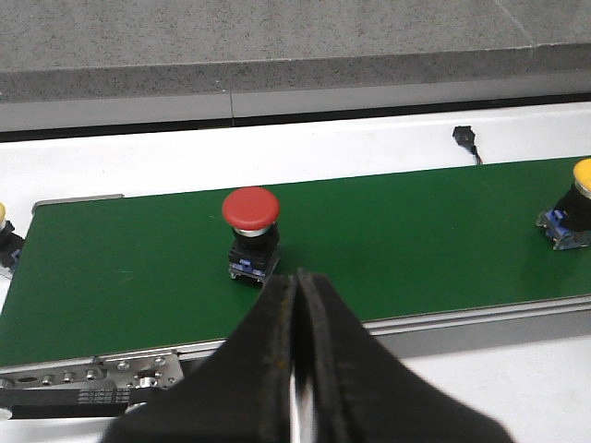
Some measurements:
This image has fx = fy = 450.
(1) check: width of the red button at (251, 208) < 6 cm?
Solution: Yes.
